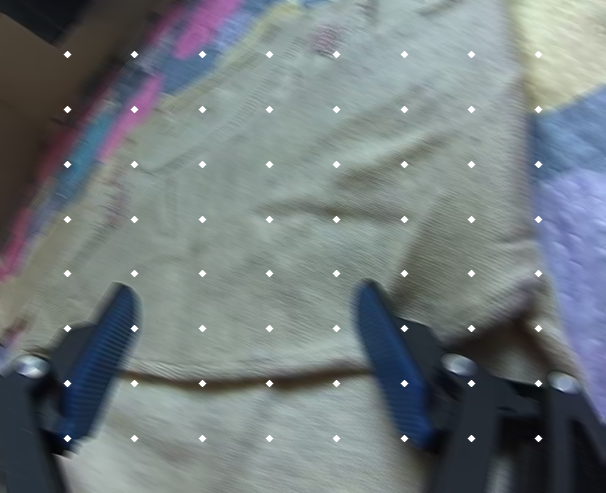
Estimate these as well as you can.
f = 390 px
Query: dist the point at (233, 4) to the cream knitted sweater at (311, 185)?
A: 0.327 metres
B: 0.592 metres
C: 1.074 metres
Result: A: 0.327 metres
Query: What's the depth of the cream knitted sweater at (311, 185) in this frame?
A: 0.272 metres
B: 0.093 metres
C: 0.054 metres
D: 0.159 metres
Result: D: 0.159 metres
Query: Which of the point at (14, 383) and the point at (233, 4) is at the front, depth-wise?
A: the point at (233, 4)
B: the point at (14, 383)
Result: B: the point at (14, 383)
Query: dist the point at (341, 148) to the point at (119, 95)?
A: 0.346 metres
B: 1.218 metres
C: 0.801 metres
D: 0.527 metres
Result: D: 0.527 metres
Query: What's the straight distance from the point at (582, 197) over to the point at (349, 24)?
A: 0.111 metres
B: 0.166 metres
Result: B: 0.166 metres
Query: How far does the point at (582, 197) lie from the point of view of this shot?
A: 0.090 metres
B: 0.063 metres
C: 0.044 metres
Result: A: 0.090 metres
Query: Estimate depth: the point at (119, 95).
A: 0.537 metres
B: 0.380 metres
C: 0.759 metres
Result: A: 0.537 metres
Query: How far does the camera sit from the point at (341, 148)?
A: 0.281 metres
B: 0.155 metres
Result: B: 0.155 metres
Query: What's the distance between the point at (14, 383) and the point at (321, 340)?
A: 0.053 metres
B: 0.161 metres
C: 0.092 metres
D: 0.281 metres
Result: C: 0.092 metres
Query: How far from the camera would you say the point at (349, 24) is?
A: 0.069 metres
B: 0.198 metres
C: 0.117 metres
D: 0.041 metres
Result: B: 0.198 metres
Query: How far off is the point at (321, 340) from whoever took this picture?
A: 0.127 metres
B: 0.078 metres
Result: A: 0.127 metres
